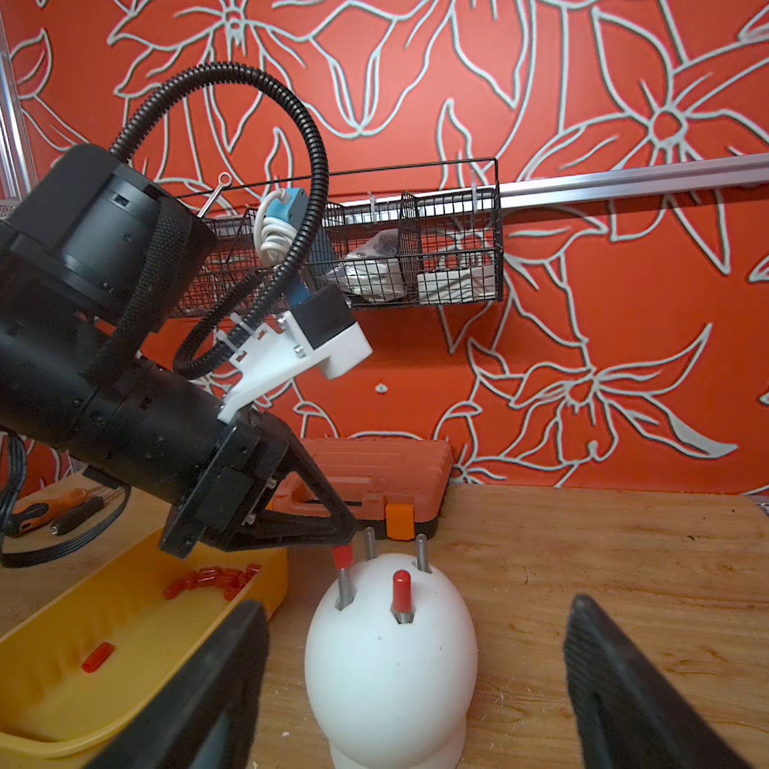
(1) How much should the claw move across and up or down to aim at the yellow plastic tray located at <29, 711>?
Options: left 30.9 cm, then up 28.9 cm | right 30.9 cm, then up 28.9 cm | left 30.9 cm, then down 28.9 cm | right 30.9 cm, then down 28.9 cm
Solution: left 30.9 cm, then down 28.9 cm
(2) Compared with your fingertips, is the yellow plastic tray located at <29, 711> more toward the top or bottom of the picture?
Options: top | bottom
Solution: bottom
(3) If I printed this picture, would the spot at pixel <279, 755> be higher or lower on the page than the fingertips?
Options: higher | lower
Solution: lower
